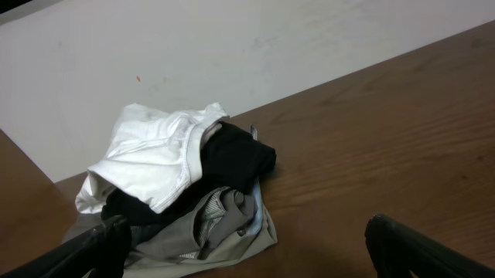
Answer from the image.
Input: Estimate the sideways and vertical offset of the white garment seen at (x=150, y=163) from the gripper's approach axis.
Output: left: 11.1 cm / down: 7.7 cm
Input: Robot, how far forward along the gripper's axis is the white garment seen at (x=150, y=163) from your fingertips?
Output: roughly 17.2 cm
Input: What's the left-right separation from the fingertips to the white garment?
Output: left: 11.1 cm
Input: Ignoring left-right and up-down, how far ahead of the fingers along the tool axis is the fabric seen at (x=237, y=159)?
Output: roughly 19.7 cm
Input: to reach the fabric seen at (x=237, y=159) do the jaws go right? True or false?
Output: false
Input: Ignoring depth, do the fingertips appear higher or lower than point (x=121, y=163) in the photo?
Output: lower
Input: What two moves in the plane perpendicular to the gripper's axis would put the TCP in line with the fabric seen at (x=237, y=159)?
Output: left: 1.4 cm / down: 8.6 cm
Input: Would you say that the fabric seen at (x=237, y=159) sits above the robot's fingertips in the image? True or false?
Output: true
